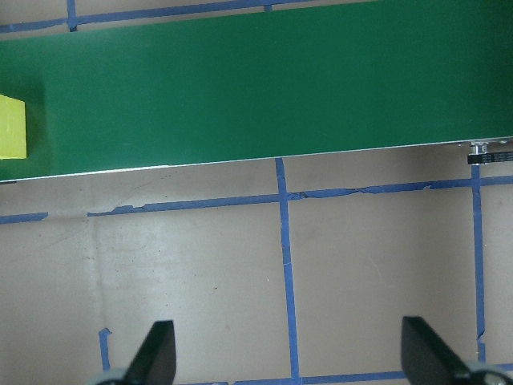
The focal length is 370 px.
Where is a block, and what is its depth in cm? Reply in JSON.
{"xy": [13, 142], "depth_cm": 39.2}
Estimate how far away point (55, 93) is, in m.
0.40
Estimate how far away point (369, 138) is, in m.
0.39
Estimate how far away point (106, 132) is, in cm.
40.2
